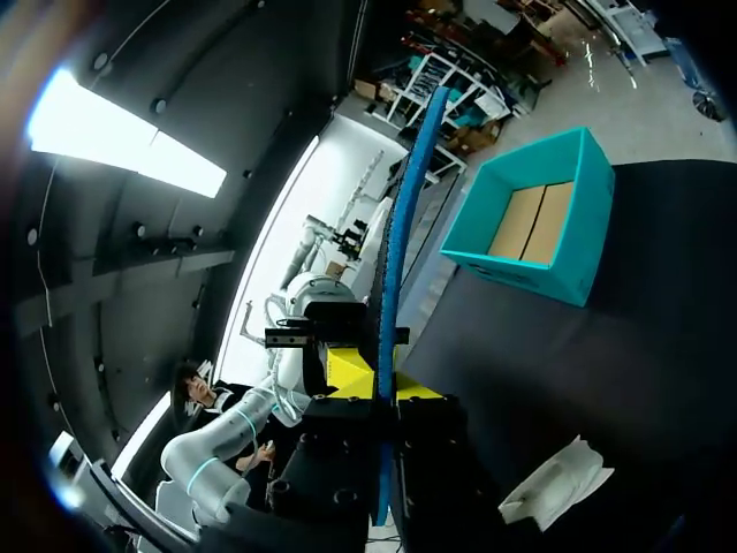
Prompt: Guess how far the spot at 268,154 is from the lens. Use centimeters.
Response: 392 cm

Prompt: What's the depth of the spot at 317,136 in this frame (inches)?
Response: 158 in

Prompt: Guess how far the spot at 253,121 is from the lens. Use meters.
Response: 2.92 m

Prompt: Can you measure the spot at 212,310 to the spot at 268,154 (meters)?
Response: 3.45 m

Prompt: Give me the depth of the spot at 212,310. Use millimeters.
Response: 4210 mm

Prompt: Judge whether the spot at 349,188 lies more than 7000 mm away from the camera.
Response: nope

